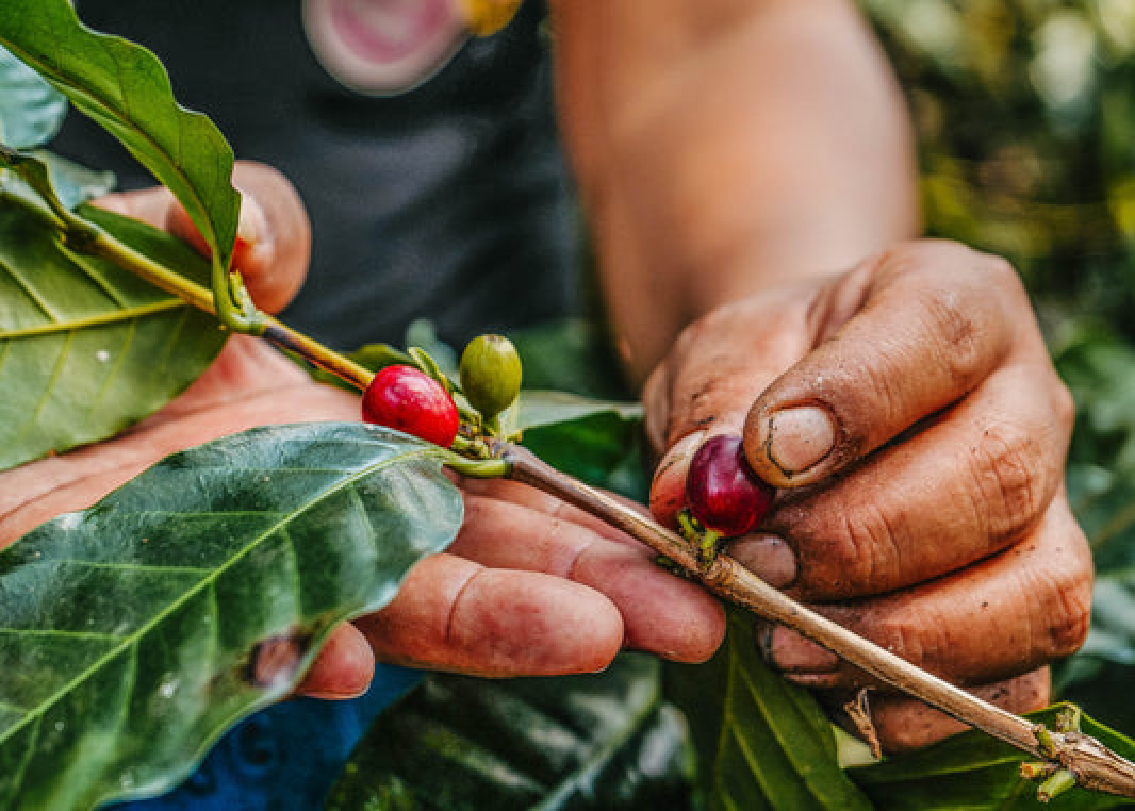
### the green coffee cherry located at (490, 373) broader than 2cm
No

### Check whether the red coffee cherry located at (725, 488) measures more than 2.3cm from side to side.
No

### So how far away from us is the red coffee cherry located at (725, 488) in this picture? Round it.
19cm

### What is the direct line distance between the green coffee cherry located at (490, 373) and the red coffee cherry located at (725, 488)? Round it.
4cm

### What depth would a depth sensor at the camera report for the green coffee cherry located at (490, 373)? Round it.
20cm

